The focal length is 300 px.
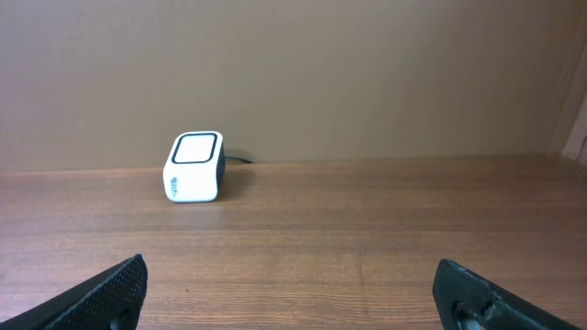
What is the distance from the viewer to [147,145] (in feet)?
2.095

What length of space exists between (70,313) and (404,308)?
0.310m

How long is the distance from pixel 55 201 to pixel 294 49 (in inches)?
20.36

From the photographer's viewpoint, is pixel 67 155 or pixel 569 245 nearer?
pixel 569 245

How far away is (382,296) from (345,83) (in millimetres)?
395

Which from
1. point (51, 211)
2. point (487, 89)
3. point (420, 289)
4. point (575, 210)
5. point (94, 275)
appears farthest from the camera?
point (487, 89)

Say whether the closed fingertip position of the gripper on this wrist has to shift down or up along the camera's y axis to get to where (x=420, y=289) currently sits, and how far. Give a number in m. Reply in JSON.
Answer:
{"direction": "down", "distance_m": 0.101}

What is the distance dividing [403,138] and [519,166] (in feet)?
0.742

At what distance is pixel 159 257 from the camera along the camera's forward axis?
0.386 metres

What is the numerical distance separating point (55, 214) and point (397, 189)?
0.585m

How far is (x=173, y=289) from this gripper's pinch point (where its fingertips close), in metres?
0.295

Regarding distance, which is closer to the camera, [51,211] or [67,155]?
[51,211]

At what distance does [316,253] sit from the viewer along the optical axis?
0.380 meters

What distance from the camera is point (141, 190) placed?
22.07 inches

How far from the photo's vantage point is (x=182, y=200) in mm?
506

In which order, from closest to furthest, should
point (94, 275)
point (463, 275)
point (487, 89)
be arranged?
1. point (463, 275)
2. point (94, 275)
3. point (487, 89)

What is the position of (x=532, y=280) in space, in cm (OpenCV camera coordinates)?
(26.8, 12.9, 32.6)

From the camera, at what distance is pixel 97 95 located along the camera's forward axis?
594 millimetres

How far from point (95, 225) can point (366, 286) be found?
0.413 meters

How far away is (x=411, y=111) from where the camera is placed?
23.50 inches

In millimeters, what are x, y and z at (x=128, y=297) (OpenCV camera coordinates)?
(-47, 38, 85)

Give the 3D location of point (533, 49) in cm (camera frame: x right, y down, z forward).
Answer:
(44.6, -21.1, 54.1)

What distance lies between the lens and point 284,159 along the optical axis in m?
0.648

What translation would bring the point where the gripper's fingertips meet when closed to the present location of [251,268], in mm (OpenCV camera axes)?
(-47, 92, 266)

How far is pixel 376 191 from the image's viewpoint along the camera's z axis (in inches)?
20.37

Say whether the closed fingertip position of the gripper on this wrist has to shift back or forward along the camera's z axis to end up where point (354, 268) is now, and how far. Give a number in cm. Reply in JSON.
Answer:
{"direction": "forward", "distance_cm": 25.9}

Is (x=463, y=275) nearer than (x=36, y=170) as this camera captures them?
Yes
